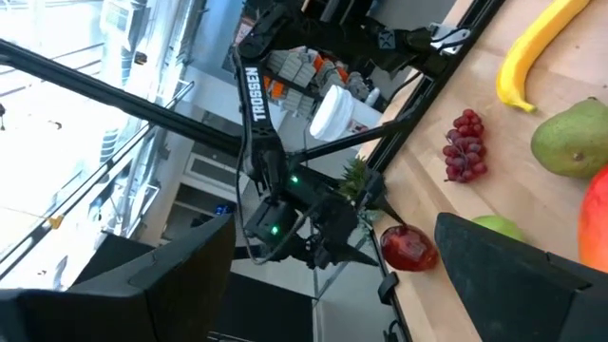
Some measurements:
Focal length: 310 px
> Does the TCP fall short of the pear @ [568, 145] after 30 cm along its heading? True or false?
false
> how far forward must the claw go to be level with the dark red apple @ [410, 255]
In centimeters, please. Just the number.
30.6
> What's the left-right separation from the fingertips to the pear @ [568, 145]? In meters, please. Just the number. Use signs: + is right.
0.257
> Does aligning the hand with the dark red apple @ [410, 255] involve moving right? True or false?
true
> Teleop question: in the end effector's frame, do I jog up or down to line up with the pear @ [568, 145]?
down
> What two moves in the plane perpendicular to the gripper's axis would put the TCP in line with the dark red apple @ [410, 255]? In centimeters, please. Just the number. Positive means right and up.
15.4, -23.2
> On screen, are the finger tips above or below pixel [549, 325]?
above
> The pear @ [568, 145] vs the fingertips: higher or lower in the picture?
higher
